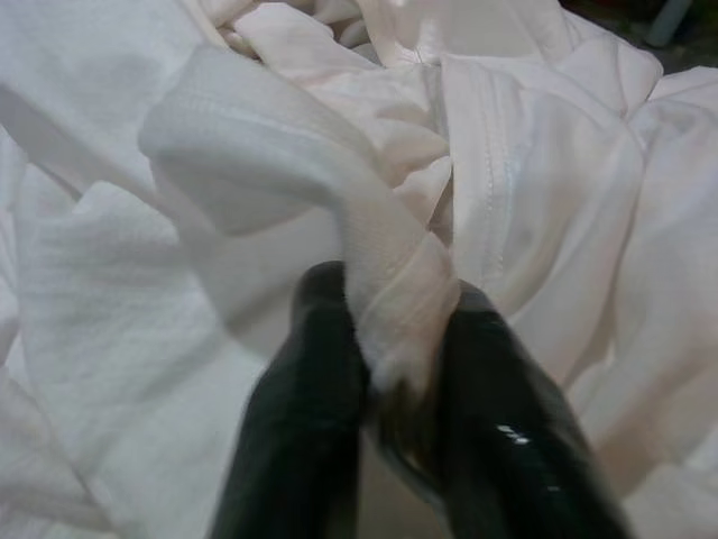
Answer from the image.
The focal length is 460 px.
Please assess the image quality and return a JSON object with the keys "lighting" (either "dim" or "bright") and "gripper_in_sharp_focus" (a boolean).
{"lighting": "dim", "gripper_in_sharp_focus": false}
Depth reading at the spot at (x=182, y=407)? No need to be exact.
Along the camera's viewing axis, the spot at (x=182, y=407) is 4 in out.
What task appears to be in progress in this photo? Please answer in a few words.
Grasping a piece of fabric
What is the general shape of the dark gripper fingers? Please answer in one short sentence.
The gripper fingers are elongated with rounded tips.
